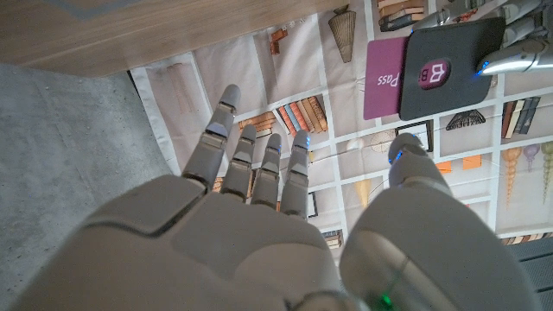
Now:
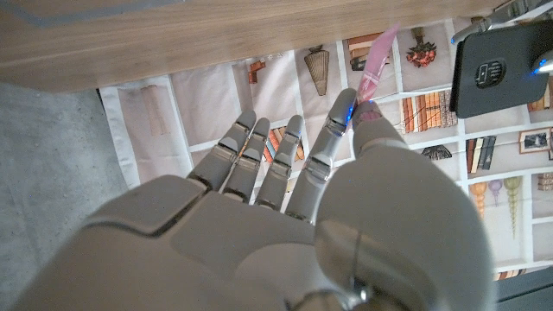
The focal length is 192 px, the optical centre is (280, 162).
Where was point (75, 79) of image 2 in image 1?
[111, 63]
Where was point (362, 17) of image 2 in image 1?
out of view
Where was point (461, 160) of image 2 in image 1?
[496, 124]
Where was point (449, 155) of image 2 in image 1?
[483, 120]
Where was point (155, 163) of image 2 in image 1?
[188, 140]
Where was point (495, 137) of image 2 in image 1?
[539, 98]
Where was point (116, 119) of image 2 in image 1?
[148, 99]
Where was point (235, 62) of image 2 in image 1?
[256, 32]
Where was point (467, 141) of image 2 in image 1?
[506, 104]
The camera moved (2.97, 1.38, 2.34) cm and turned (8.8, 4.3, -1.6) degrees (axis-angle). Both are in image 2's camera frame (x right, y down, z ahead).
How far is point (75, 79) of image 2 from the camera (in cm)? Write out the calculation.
Same point in image 1: (111, 63)
Lens distortion: small, but non-square pixels can throw off triangulation
Depth ≈ 45.1 cm
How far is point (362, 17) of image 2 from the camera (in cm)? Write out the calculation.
Same point in image 1: out of view, so can't triangulate
Depth ≈ 47.4 cm
